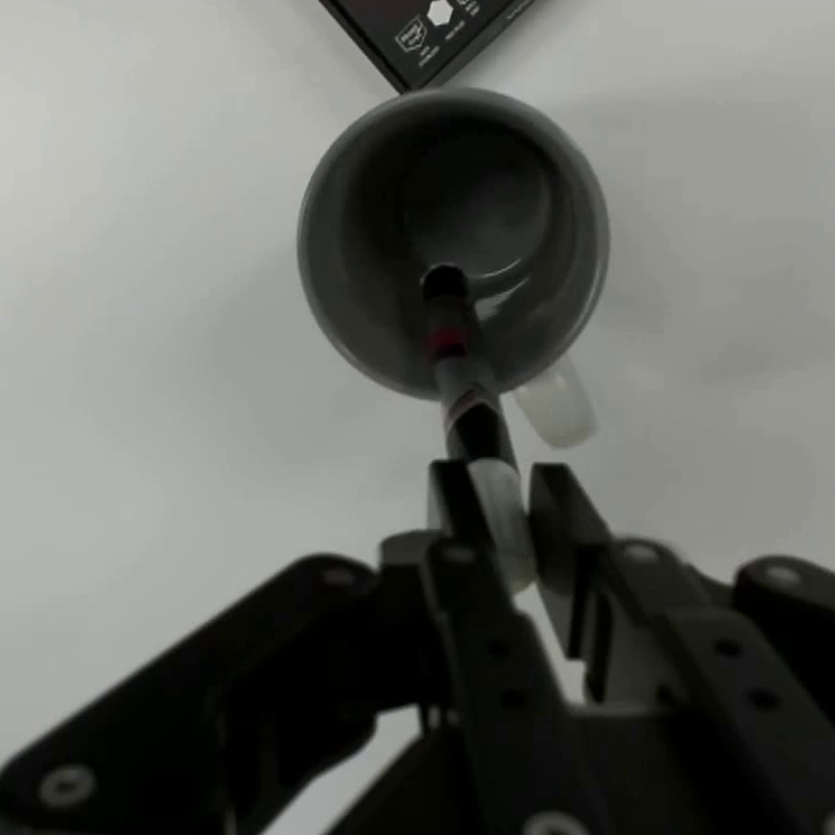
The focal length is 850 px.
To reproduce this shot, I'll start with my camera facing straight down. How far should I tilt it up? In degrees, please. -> 22
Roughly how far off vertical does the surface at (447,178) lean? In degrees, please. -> 88
